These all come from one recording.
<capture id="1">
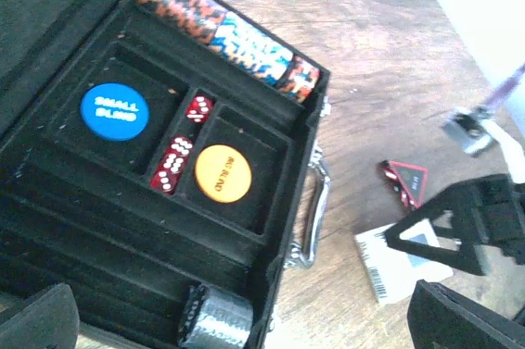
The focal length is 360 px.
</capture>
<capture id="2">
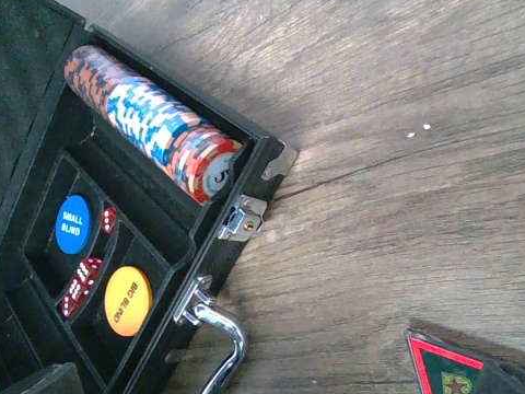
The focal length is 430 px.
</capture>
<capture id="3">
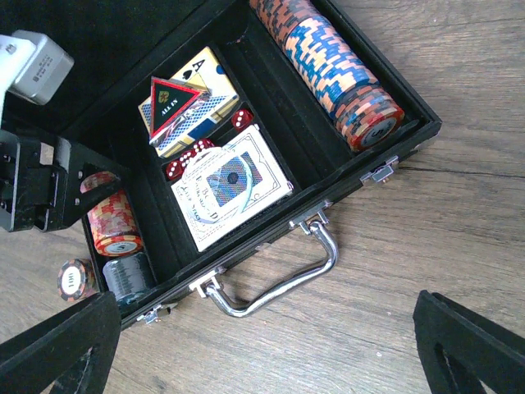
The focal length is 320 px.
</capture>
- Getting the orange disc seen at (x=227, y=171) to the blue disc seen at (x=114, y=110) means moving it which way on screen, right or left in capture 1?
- left
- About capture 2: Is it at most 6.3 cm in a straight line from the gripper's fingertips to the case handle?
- no
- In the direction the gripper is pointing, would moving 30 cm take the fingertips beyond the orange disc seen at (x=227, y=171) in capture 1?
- yes
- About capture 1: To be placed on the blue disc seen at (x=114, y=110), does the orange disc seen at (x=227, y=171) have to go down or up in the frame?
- up
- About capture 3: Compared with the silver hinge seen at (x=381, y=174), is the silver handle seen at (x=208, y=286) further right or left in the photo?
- left
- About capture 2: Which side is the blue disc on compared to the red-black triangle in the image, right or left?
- left
